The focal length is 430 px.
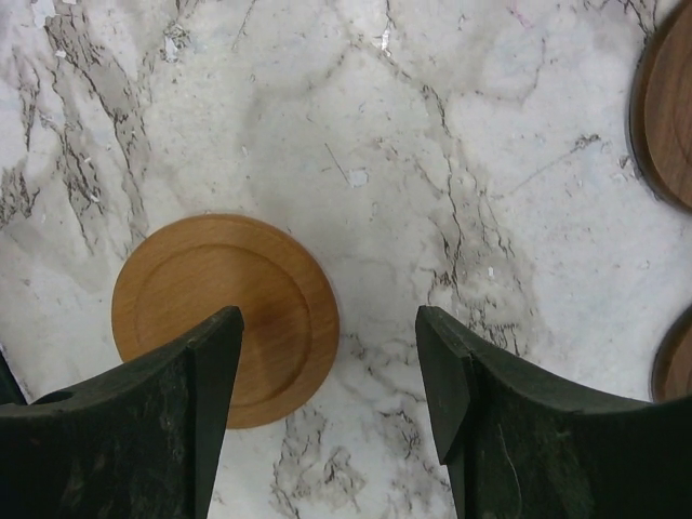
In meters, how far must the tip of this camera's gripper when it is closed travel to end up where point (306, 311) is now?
0.019

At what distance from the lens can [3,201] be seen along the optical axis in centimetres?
16.1

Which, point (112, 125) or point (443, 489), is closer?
point (112, 125)

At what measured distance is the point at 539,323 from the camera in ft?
0.567

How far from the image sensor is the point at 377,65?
0.488 feet

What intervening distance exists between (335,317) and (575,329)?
0.323 ft

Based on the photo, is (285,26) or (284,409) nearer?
(285,26)

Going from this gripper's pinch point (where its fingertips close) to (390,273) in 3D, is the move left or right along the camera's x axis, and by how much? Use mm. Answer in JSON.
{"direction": "right", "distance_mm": 24}

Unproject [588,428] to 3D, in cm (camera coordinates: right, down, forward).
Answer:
(2.7, 1.9, 4.7)

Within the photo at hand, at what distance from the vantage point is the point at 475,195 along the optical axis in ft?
0.525

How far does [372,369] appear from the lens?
0.178 m

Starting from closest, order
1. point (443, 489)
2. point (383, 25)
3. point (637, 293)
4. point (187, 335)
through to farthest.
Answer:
point (187, 335) → point (383, 25) → point (637, 293) → point (443, 489)

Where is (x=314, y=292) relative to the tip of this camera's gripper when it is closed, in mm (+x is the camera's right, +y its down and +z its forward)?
(-6, -6, 14)

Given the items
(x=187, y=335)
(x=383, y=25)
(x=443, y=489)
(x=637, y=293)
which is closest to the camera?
(x=187, y=335)

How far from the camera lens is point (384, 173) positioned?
158 mm

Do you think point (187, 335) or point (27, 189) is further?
point (27, 189)

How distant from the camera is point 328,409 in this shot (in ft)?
0.602

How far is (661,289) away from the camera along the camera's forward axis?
16.9 cm

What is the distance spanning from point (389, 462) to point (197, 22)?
0.192 meters

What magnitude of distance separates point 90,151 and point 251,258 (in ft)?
0.235

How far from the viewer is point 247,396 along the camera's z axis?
0.176 m

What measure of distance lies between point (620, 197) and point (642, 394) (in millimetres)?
87

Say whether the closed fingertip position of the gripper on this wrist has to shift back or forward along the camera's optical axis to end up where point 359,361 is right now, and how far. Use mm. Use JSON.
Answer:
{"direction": "forward", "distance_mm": 28}

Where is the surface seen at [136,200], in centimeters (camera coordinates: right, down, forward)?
(-8.0, -2.3, 16.1)

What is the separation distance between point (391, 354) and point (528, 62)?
4.75 inches

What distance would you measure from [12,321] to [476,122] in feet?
0.658

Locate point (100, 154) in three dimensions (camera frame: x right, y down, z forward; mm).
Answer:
(-92, -40, 157)
